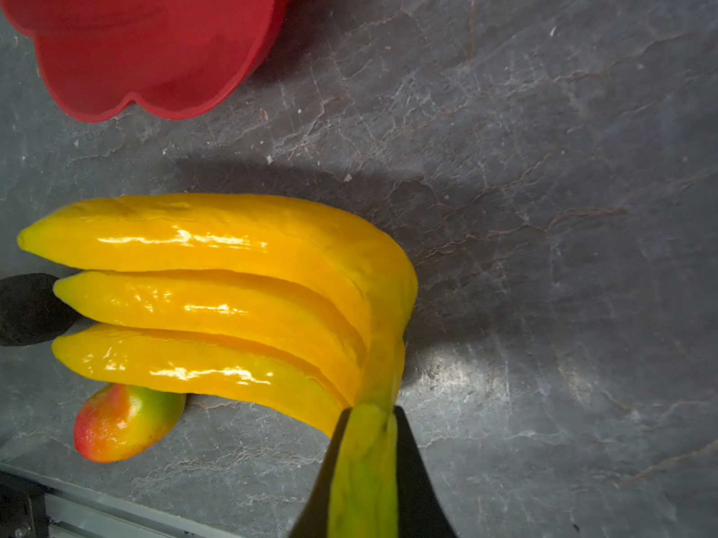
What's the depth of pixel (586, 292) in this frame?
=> 0.127 m.
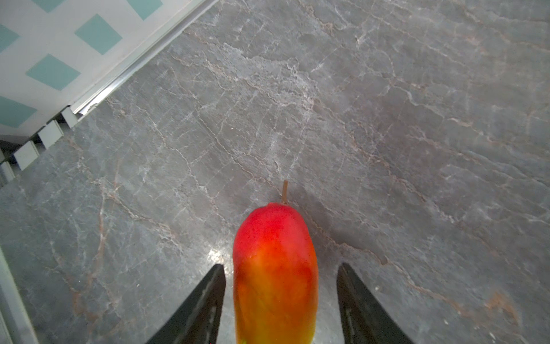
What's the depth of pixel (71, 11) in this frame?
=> 0.174 m.
